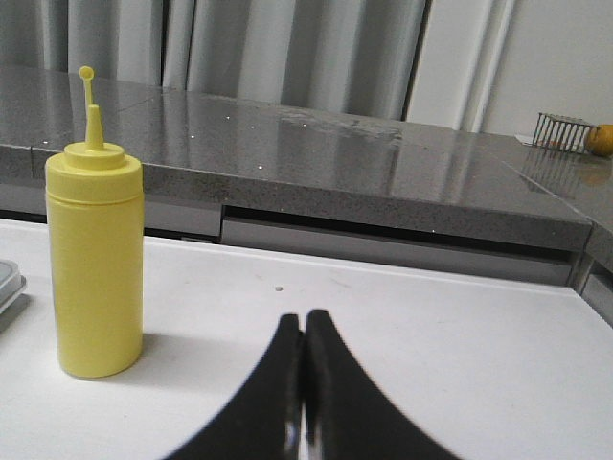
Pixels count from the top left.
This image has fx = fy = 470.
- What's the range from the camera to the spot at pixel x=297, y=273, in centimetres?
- Looks like 55.7 cm.
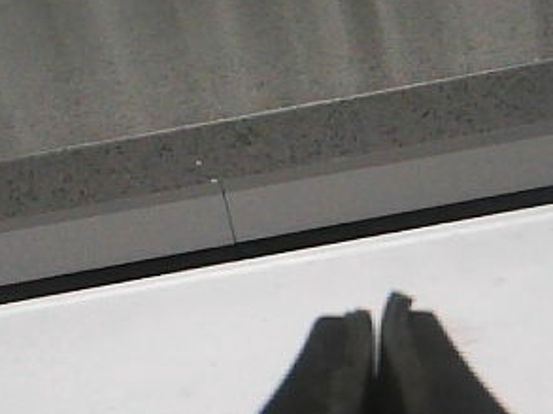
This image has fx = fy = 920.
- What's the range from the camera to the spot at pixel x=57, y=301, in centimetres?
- Looks like 60.9 cm.
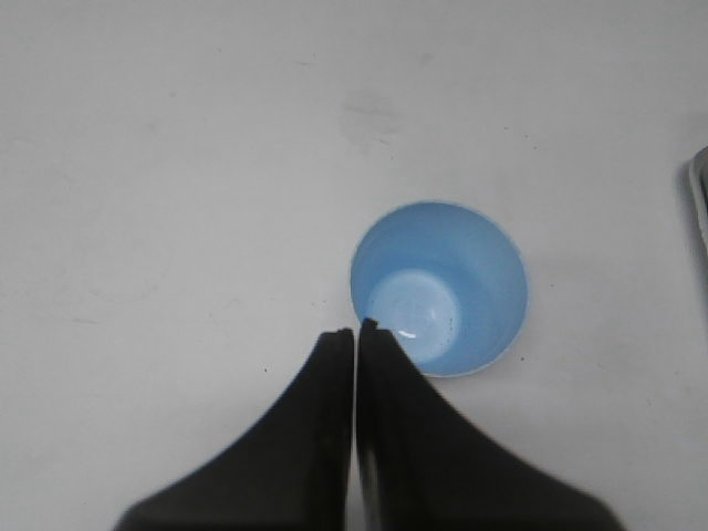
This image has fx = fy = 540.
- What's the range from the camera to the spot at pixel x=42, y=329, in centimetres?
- Looks like 29.3 cm.
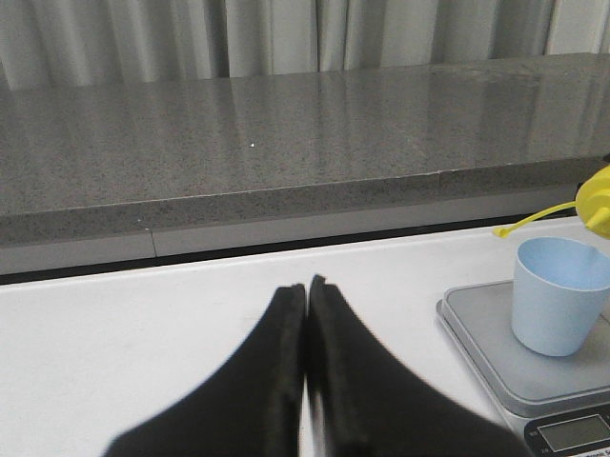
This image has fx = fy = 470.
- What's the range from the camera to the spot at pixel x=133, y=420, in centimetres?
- Looks like 40.7 cm.
